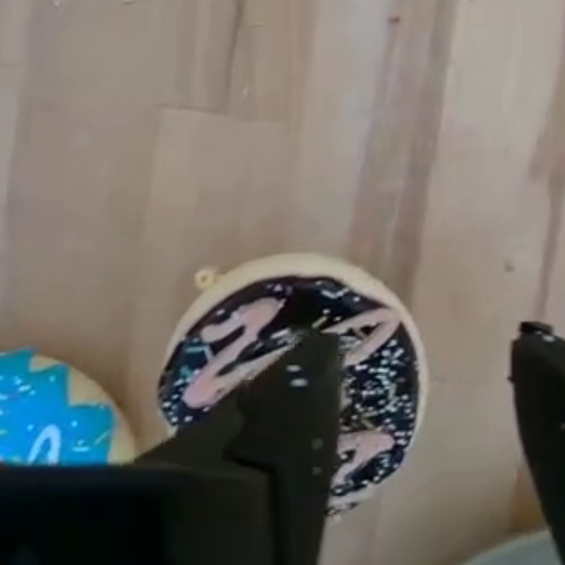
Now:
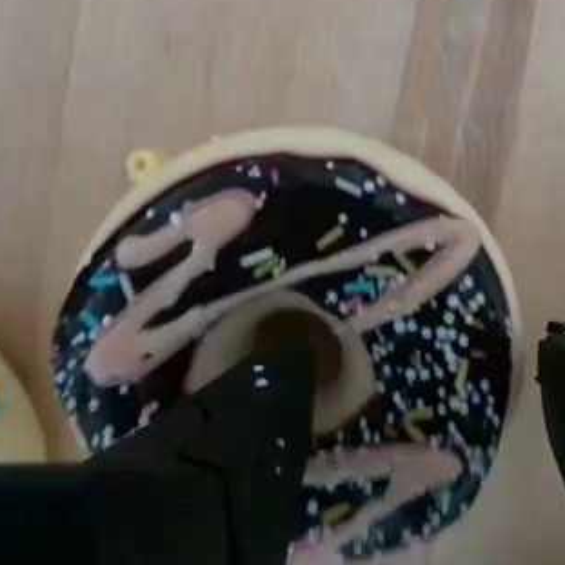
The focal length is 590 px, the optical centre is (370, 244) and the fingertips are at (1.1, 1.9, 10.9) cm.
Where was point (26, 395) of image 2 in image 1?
[124, 417]
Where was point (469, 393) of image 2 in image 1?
[396, 401]
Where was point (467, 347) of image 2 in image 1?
[394, 377]
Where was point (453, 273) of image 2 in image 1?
[385, 338]
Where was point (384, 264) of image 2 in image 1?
[349, 334]
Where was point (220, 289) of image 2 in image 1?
[260, 351]
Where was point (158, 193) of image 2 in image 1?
[223, 300]
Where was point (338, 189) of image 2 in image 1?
[323, 296]
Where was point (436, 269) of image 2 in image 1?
[377, 336]
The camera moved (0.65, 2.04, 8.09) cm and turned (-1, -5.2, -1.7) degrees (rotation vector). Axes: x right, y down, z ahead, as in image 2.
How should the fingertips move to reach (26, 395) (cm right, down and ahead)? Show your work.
Match in image 1: (124, 417)
Lens distortion: small
Without the rotation = (124, 417) rotated by (1, 5.2, 1.7) degrees = (181, 394)
Shift in x = 181 − 26 = 155 px
Pixels from centre = 181 − 370 = -189 px
Depth = (focal length × move right − pixels from centre × move ahead) / shift = (590 × 0.65 − (-189) × 8.09) / 155 = (383.5 − (-1529.01)) / 155 = 1912.51 / 155 = 12.3 cm
Right of the camera = (x − centre x) × depth / focal length = (26 − 370) × 12.3 / 590 = -7.2 cm
Down from the camera = (y − centre y) × depth / focal length = (395 − 244) × 12.3 / 590 = 3.1 cm
Offset = (right, down, depth) − fingertips = (-7.2, 3.1, 12.3) − (1.1, 1.9, 10.9) = (-8.3, 1.2, 1.4) cm
Between the fingers? no
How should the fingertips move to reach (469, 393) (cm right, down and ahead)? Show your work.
Match in image 1: (396, 401)
Lens distortion: small
Without the rotation = (396, 401) rotated by (1, 5.2, 1.7) degrees = (445, 393)
Shift in x = 445 − 469 = -24 px
Pixels from centre = 445 − 370 = 75 px
Depth = (focal length × move right − pixels from centre × move ahead) / shift = (590 × 0.65 − 75 × 8.09) / (-24) = (383.5 − 606.75) / (-24) = -223.25 / (-24) = 9.3 cm
Right of the camera = (x − centre x) × depth / focal length = (469 − 370) × 9.3 / 590 = 1.6 cm
Down from the camera = (y − centre y) × depth / focal length = (393 − 244) × 9.3 / 590 = 2.3 cm
Offset = (right, down, depth) − fingertips = (1.6, 2.3, 9.3) − (1.1, 1.9, 10.9) = (0.5, 0.4, -1.6) cm
Between the fingers? yes
